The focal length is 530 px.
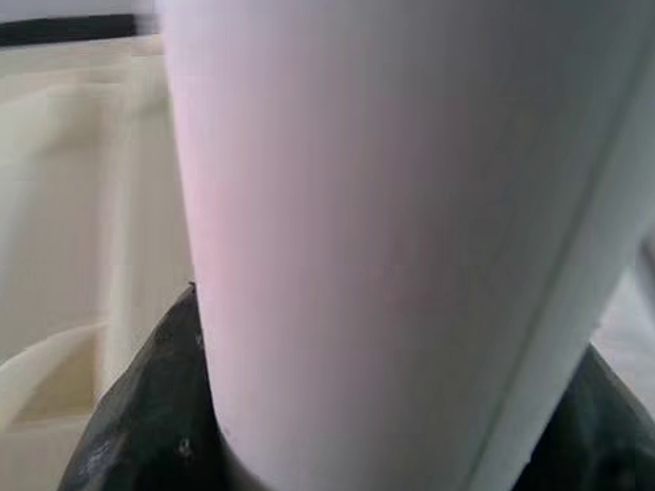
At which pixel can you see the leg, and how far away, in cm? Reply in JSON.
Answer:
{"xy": [403, 193], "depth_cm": 5.0}

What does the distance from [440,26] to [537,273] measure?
27 millimetres

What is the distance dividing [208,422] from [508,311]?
0.04 m

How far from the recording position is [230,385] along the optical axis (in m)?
0.06

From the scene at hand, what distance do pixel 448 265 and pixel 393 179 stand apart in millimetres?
11

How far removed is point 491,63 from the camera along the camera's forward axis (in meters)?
0.04

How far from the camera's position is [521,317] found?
0.06 meters

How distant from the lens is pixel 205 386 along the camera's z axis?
0.202 ft

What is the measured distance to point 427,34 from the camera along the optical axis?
0.04 meters

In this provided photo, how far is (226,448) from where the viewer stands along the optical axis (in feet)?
0.20

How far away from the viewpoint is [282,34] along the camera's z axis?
4.5 centimetres

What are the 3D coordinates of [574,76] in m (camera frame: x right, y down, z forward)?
(0.021, -0.014, 0.045)

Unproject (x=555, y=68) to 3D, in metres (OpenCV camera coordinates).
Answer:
(0.019, -0.015, 0.044)

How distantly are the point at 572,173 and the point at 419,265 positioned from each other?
0.02m

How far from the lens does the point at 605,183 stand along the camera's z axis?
51 millimetres
